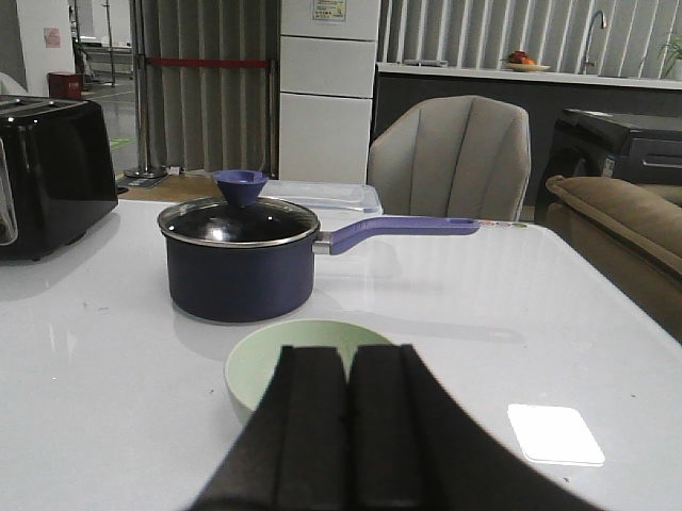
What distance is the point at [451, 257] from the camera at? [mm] 773 millimetres
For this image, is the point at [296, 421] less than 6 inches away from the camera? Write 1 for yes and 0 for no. 1
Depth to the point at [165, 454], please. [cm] 37.3 centimetres
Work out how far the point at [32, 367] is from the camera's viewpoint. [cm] 45.7 centimetres
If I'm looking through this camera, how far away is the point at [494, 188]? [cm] 149.8 centimetres
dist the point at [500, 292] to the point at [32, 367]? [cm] 51.7 centimetres
